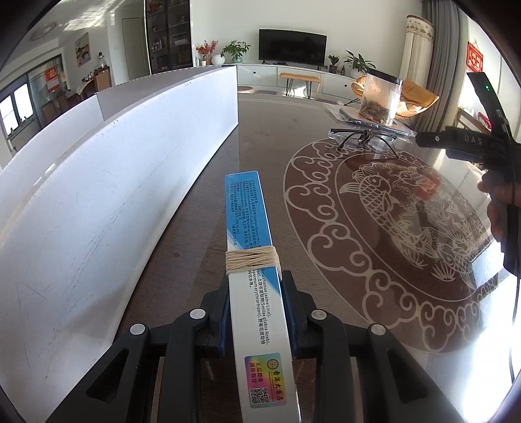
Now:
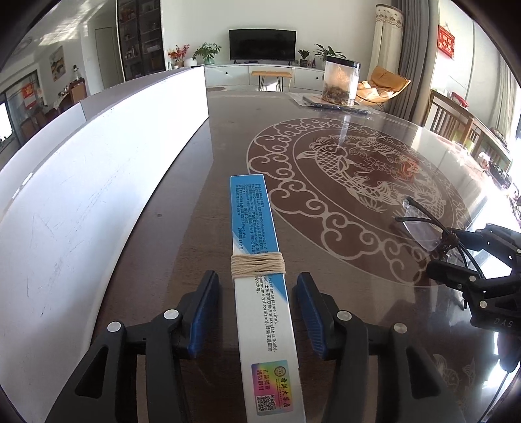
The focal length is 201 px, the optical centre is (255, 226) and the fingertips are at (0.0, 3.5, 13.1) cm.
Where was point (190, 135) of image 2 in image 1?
[217, 146]
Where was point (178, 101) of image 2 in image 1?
[206, 105]
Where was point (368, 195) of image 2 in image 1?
[411, 246]
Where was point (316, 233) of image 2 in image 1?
[358, 298]
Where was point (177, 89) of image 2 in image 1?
[207, 91]
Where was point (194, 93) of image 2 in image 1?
[225, 97]
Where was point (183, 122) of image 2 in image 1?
[209, 132]
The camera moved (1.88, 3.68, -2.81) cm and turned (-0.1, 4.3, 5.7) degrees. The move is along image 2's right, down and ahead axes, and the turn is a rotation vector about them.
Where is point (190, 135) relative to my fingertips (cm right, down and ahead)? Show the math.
Same point in image 1: (217, 146)
Lens distortion: too large to triangulate
Estimated depth: about 25.2 cm
Right of the camera: about -9.2 cm
Down from the camera: about -12.8 cm
Offset = (right, down, depth) - fingertips = (-9.2, -12.8, 25.2) - (0.0, 3.5, 13.1) = (-9.2, -16.3, 12.1) cm
Is that point where the fingertips would close? no
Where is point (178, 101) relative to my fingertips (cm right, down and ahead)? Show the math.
Same point in image 1: (206, 105)
Lens distortion: too large to triangulate
Estimated depth: about 19.6 cm
Right of the camera: about -9.2 cm
Down from the camera: about -15.1 cm
Offset = (right, down, depth) - fingertips = (-9.2, -15.1, 19.6) - (0.0, 3.5, 13.1) = (-9.2, -18.6, 6.5) cm
Is that point where the fingertips would close? no
